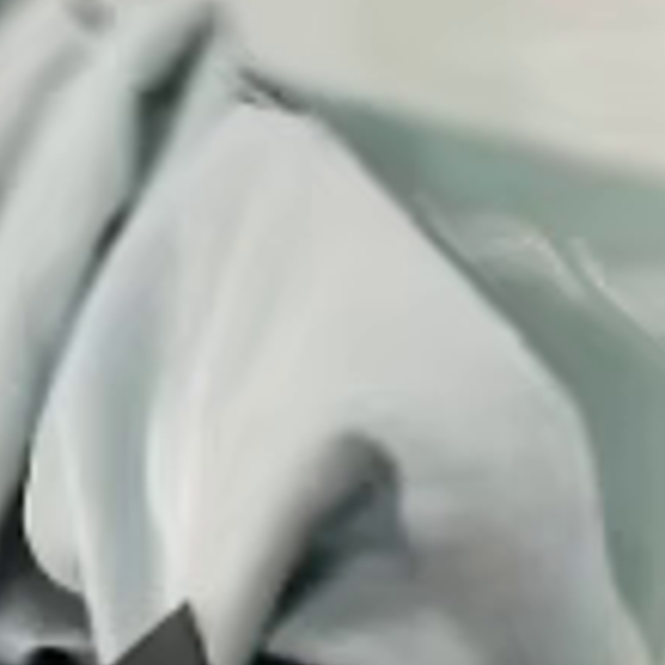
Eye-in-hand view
Tell me whether the point at (582, 137) is closer to the camera than the point at (301, 3). (yes/no)
Yes.
Given 40 centimetres, is the point at (558, 247) nearer the camera than that? (yes/no)
Yes.
Please tell me the depth of the point at (399, 186) as seen from the camera.
Its depth is about 28.4 centimetres.
I want to know how far the point at (582, 137) is from the point at (649, 82).
About 1.9 centimetres apart.
